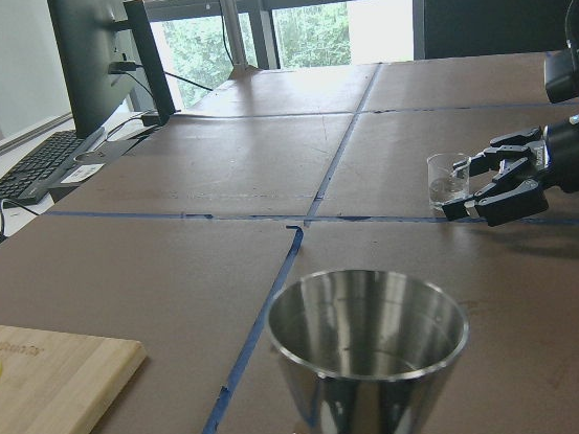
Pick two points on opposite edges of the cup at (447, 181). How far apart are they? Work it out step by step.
Real size ≈ 4.4 cm
Endpoints: (428, 181), (468, 181)
Size in the image = 468 − 428 = 40 px
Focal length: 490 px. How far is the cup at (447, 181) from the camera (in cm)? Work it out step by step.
Depth = focal length × real size ÷ size in the image = 490 × 4.4 ÷ 40 = 53.9 cm
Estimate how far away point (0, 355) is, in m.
0.418
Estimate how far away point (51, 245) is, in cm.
61.6
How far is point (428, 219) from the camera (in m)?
0.567
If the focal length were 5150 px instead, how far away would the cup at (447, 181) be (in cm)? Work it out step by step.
Depth = focal length × real size ÷ size in the image = 5150 × 4.4 ÷ 40 = 566.5 cm
